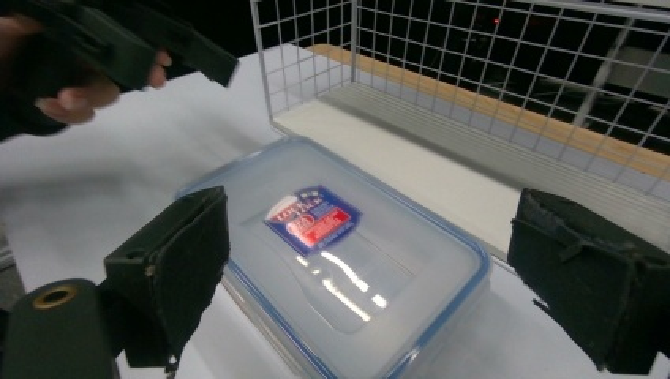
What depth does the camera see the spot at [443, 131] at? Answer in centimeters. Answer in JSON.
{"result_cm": 40.5}
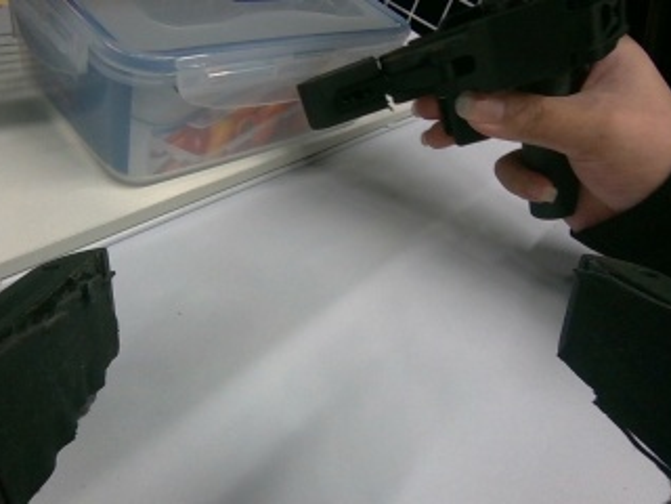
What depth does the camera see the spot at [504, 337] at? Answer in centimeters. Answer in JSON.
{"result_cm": 24.6}
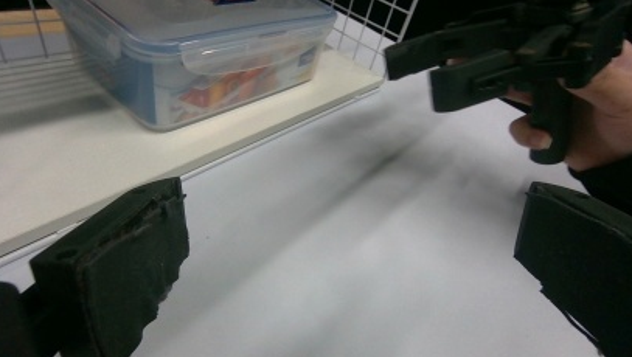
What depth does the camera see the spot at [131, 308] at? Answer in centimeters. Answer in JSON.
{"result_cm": 6.5}
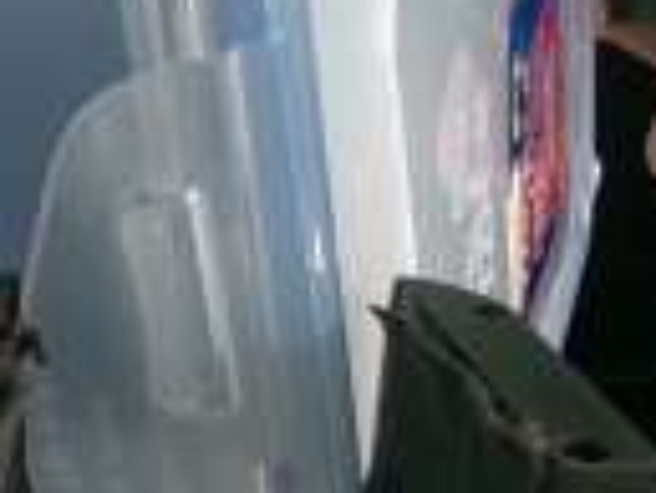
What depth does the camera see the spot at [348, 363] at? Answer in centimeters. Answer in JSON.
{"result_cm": 10.4}
